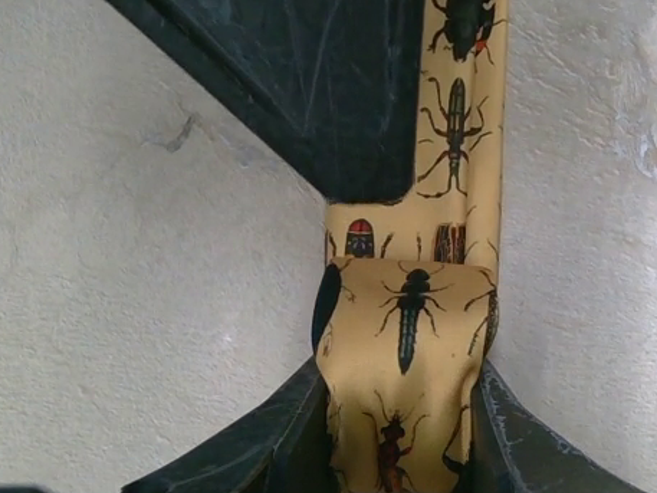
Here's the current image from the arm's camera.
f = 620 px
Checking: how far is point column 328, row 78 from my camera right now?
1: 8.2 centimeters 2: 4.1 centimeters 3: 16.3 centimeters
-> 1
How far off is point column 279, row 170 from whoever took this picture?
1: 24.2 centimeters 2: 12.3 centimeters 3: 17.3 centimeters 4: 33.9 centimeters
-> 3
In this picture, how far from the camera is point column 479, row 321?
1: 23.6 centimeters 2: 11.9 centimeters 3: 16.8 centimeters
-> 2
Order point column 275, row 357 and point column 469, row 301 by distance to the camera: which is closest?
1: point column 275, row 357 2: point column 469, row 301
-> 2
